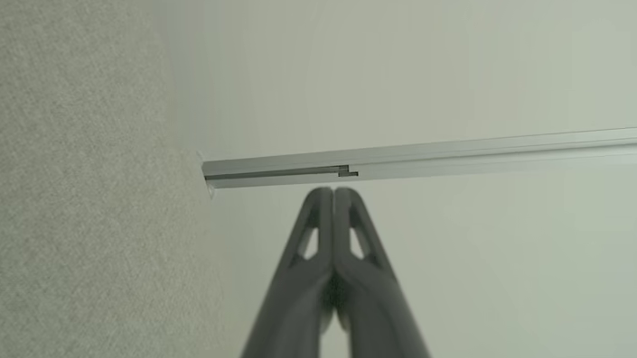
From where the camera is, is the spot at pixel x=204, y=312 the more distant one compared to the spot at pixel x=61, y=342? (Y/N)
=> Y
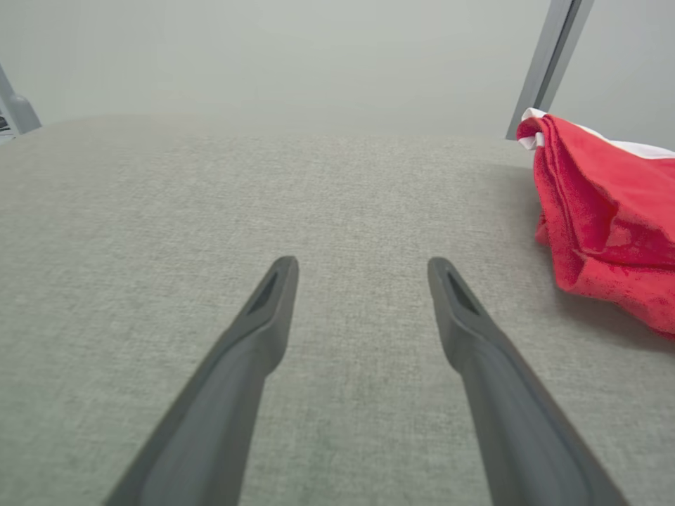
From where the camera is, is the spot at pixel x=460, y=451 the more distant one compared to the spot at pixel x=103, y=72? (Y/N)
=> N
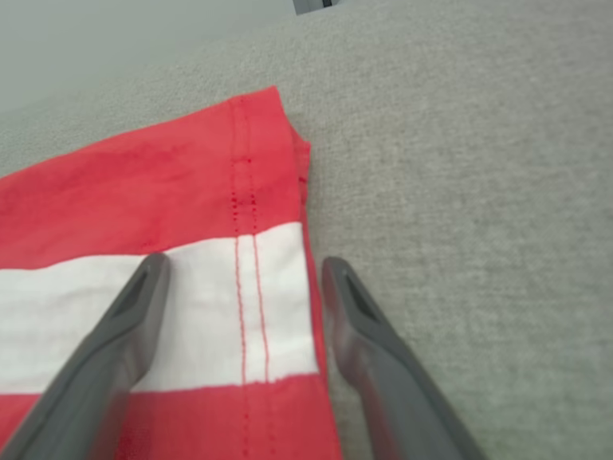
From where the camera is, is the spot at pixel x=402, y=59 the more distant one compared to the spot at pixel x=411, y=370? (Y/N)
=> Y
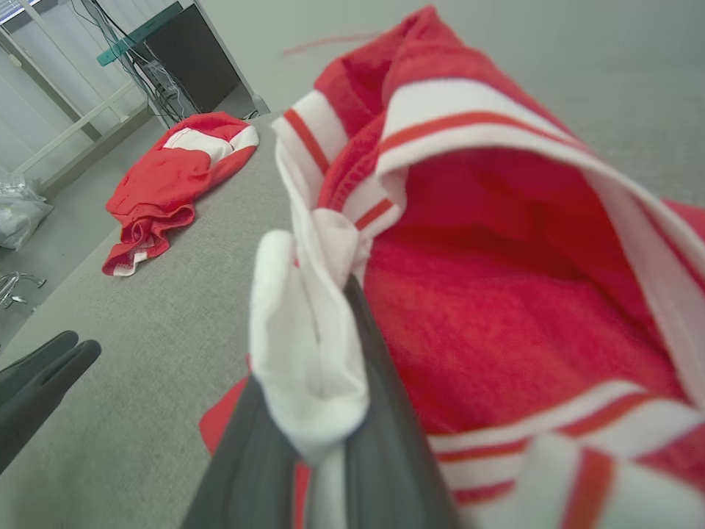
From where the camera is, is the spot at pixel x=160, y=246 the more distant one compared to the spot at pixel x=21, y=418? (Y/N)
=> Y
